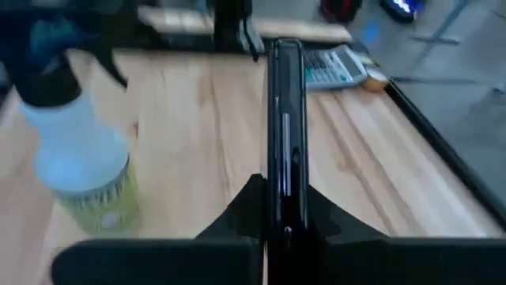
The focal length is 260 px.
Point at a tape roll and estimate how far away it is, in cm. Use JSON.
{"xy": [375, 83], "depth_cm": 56.5}
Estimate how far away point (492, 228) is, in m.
0.39
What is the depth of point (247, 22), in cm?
55.6
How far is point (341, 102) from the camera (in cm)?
53.5
